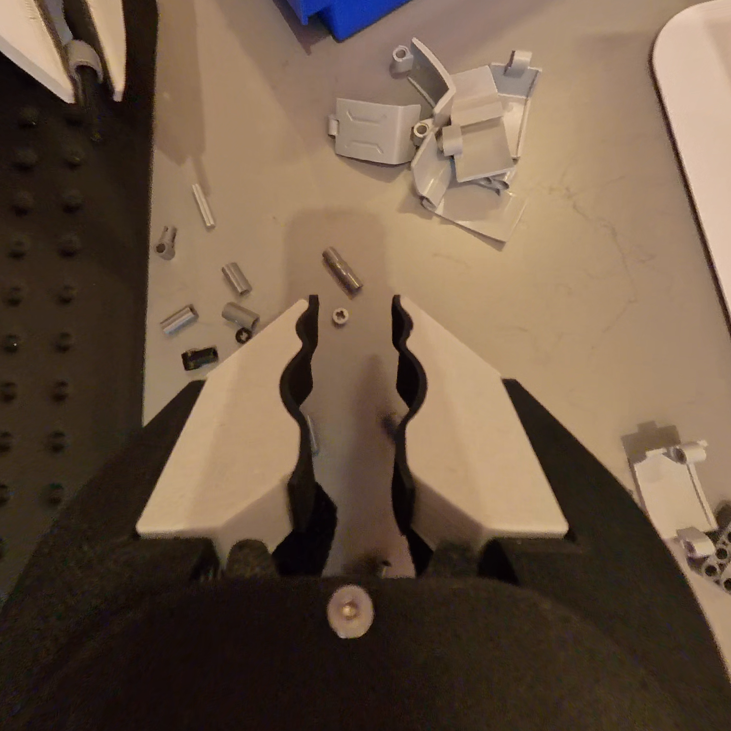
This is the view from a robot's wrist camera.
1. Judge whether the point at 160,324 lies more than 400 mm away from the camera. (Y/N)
N
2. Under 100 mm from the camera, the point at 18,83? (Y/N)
N
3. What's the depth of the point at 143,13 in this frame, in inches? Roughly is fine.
7 in
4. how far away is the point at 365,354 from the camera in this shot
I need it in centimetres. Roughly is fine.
19 cm
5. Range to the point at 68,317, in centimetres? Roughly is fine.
17 cm
